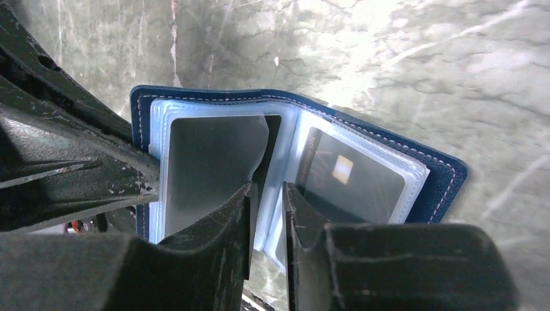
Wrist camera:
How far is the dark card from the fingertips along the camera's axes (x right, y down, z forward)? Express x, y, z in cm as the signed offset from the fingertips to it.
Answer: (3.9, -0.3, -1.8)
